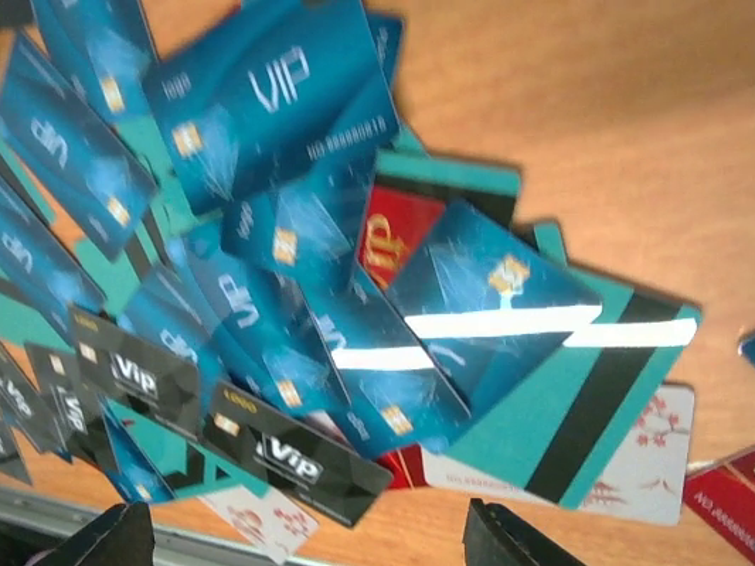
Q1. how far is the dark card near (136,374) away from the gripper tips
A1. Approximately 20.6 cm.

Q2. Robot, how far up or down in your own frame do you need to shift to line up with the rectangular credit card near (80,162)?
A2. 3.6 cm up in the wrist view.

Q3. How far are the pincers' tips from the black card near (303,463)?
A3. The fingertips are 15.7 cm from the black card near (303,463).

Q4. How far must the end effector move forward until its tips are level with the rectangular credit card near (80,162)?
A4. Estimated 17.1 cm.

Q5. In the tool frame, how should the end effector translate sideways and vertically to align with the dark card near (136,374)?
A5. To center the dark card near (136,374) on the tool axis, the gripper moves 8.7 cm left and 6.9 cm down.

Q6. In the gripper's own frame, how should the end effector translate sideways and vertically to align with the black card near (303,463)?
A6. The alignment correction needed for the black card near (303,463) in the end effector's frame is 0.2 cm left and 8.9 cm down.

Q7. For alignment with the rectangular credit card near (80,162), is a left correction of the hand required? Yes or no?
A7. Yes

